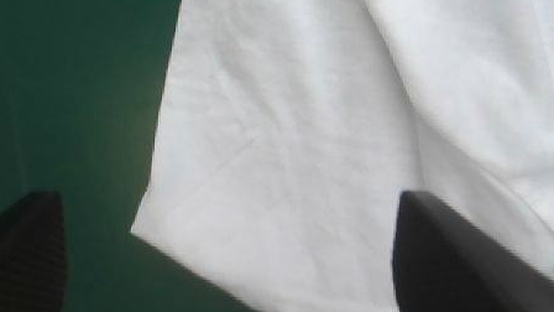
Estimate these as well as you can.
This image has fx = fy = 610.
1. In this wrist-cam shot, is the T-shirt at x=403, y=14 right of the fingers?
Yes.
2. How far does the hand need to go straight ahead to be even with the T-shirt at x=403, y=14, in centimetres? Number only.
12.5
